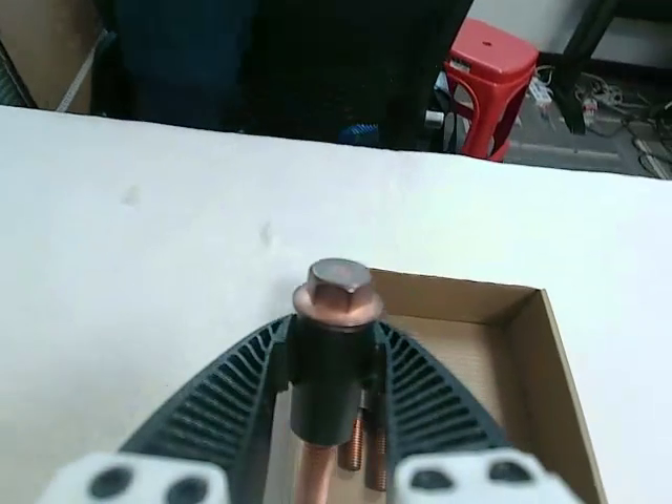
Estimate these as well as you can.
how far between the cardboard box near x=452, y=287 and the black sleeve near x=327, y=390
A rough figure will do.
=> approximately 20 cm
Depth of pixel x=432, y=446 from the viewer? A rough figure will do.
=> approximately 8 cm
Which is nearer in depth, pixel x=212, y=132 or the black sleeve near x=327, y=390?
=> the black sleeve near x=327, y=390
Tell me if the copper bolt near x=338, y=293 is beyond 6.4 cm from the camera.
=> yep
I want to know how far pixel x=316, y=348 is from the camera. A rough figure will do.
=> approximately 12 cm
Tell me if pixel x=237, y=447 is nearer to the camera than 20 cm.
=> yep
